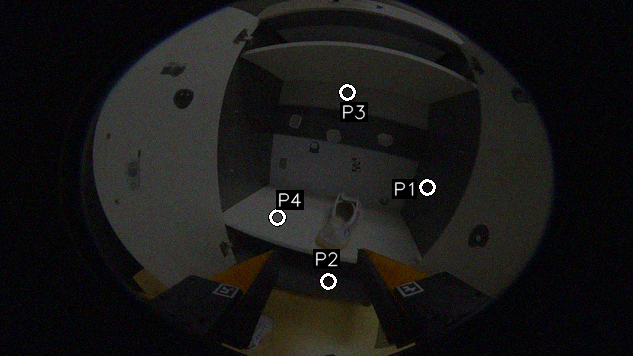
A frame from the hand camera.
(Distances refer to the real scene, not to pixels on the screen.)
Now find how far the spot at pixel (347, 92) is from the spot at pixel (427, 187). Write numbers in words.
fifteen inches
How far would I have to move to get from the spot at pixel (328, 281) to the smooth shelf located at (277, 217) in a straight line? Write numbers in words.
eleven inches
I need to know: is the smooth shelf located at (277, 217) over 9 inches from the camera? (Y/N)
Y
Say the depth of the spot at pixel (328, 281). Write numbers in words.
fifteen inches
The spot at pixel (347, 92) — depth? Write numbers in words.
sixteen inches
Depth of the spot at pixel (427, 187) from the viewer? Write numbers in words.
thirteen inches
